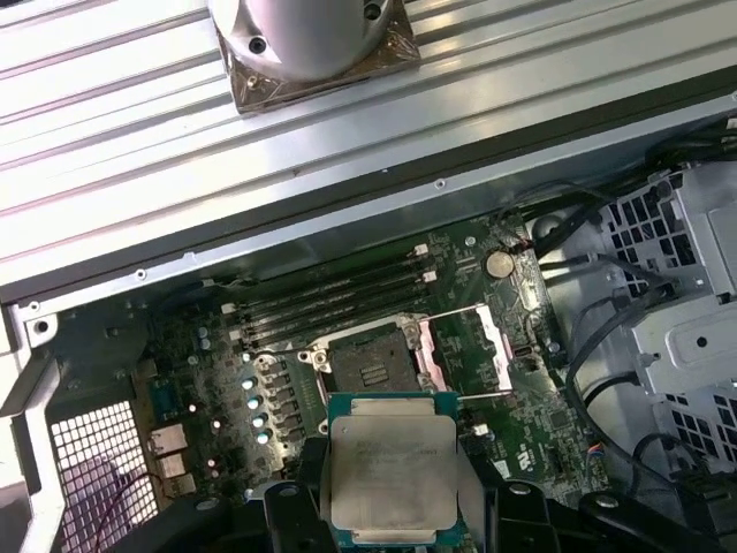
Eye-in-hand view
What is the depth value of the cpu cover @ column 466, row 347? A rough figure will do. 34 cm
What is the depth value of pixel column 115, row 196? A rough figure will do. 38 cm
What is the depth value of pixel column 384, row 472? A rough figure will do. 15 cm
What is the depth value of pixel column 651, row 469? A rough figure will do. 32 cm
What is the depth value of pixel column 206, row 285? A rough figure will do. 31 cm
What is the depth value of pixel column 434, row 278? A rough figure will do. 33 cm
